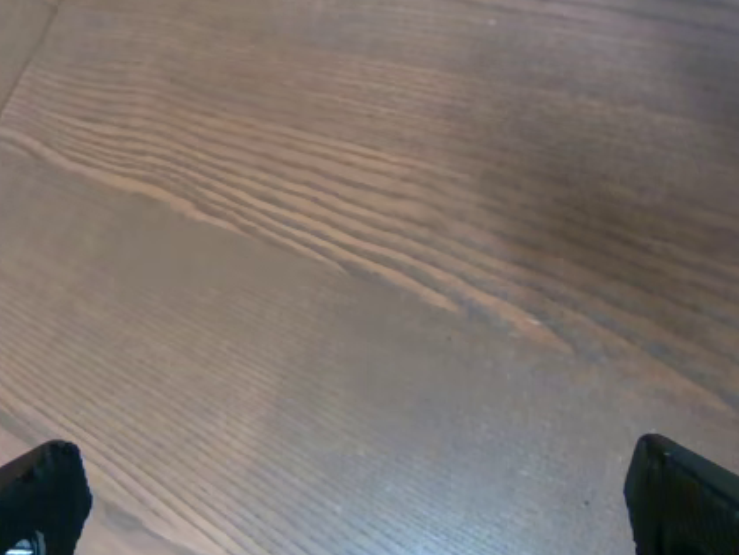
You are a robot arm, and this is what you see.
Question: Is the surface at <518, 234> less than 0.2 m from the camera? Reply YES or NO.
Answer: NO

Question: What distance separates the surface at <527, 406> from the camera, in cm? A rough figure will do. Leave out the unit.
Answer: 30

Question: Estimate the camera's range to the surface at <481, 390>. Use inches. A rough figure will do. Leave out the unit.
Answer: 12

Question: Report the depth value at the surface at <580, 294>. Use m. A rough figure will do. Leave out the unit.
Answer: 0.30

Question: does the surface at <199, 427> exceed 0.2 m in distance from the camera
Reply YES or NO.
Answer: YES

